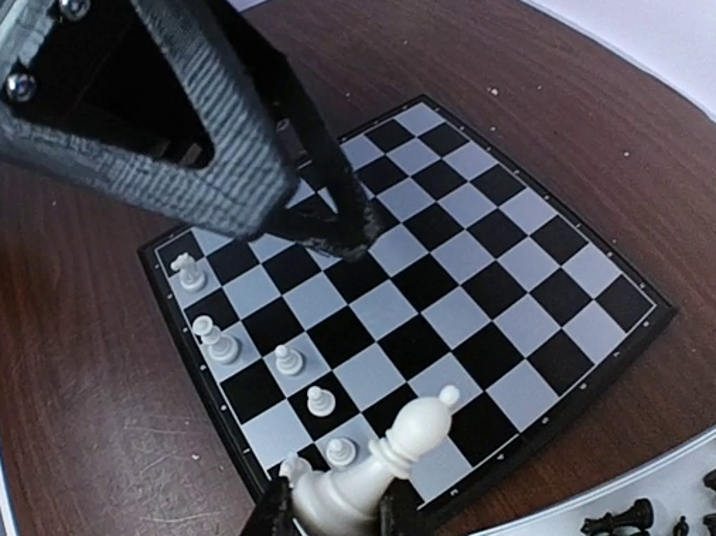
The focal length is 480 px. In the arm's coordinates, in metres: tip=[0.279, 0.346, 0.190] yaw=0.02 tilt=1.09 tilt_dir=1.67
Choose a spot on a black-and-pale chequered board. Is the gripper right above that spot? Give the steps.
Black-and-pale chequered board: pixel (486, 293)
Spot straight below the gripper: (335, 501)
Offset right in the picture ≈ 0.075 m
Offset up in the picture ≈ 0.141 m
Picture right, in the arm's axes = (cos(yaw), sin(yaw)) = (cos(0.02), sin(0.02)) = (1.000, 0.020)
Picture up, in the arm's axes = (-sin(yaw), cos(yaw)) = (-0.020, 1.000)
Move = offset right × picture right + offset up × picture up = 0.075 × (1.000, 0.020) + 0.141 × (-0.020, 1.000) = (0.072, 0.142) m
Goal = tip + move = (0.279, 0.346) + (0.072, 0.142) = (0.351, 0.488) m
Length of the move = √(0.072² + 0.142²) = 0.159 m
Lined up (within 0.02 m)? 0.159 ≥ 0.02, so no
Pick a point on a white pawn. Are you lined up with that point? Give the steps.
White pawn: pixel (222, 345)
Spot straight below the gripper: (335, 501)
Offset right in the picture ≈ -0.091 m
Offset up in the picture ≈ 0.116 m
Picture right, in the arm's axes = (cos(yaw), sin(yaw)) = (cos(0.02), sin(0.02)) = (1.000, 0.020)
Picture up, in the arm's axes = (-sin(yaw), cos(yaw)) = (-0.020, 1.000)
Move = offset right × picture right + offset up × picture up = -0.091 × (1.000, 0.020) + 0.116 × (-0.020, 1.000) = (-0.093, 0.114) m
Goal = tip + move = (0.279, 0.346) + (-0.093, 0.114) = (0.186, 0.460) m
Length of the move = √((-0.093)² + 0.114²) = 0.147 m
Lined up (within 0.02 m)? 0.147 ≥ 0.02, so no
